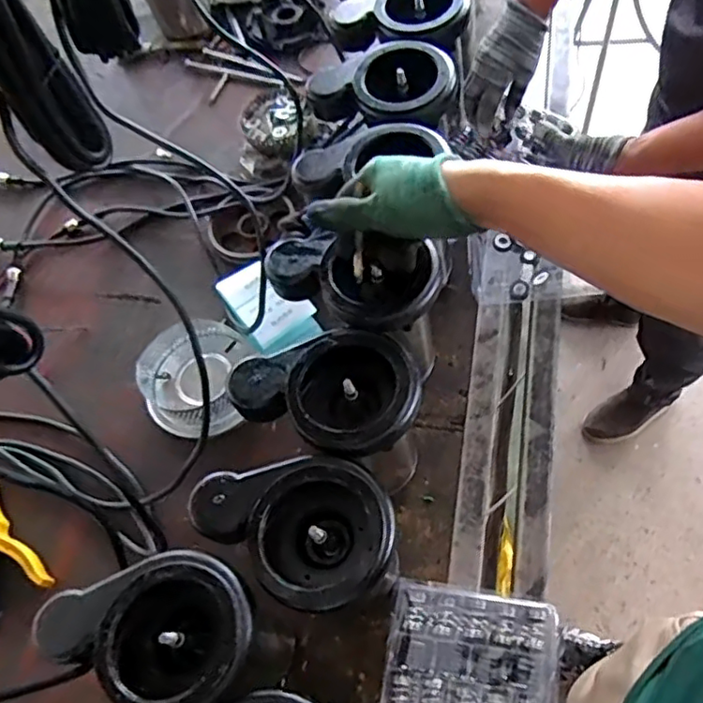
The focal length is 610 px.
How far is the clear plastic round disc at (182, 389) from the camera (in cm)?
73.0
